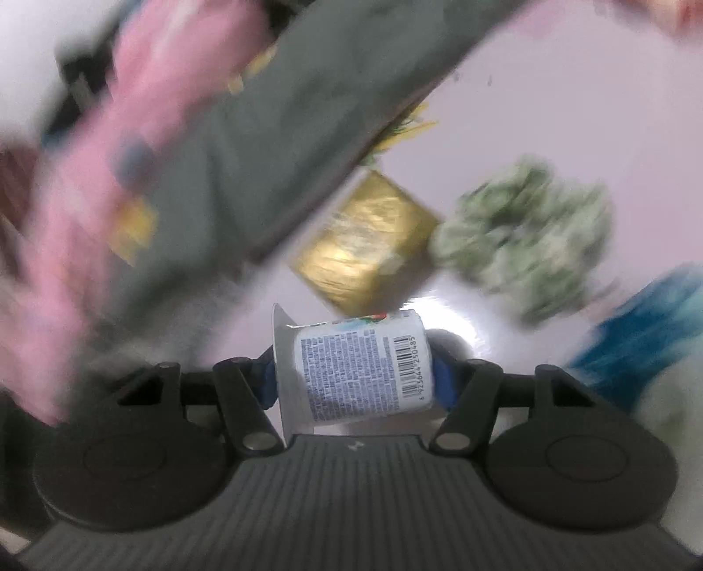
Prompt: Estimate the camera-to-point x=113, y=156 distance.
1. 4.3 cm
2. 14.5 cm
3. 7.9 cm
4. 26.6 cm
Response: 4

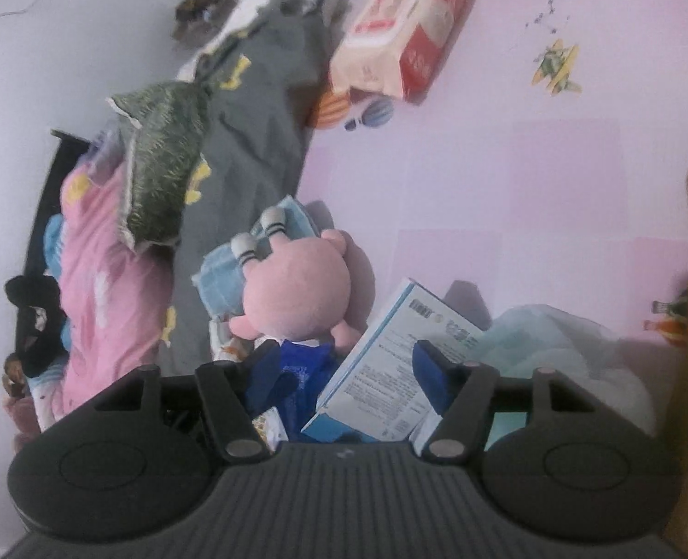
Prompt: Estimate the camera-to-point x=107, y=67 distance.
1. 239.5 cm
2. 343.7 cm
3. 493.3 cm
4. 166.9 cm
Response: 4

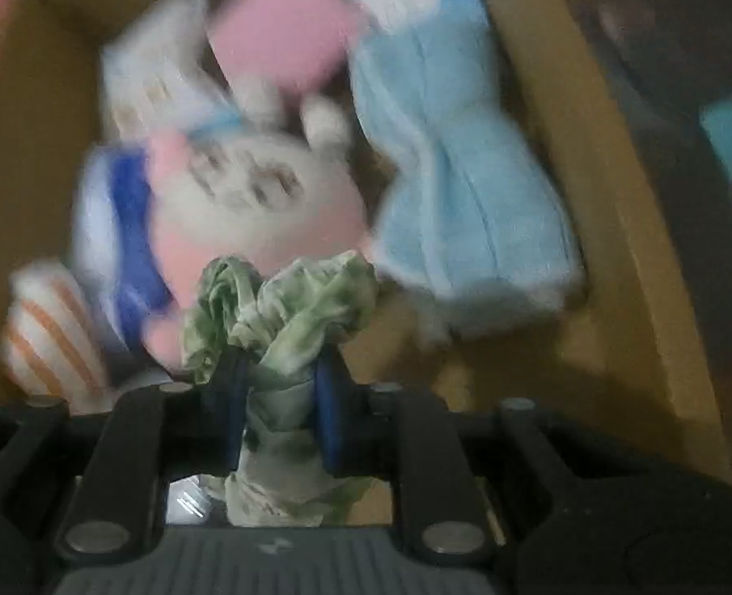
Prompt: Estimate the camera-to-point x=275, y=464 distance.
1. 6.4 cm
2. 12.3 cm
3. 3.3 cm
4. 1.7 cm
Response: 2

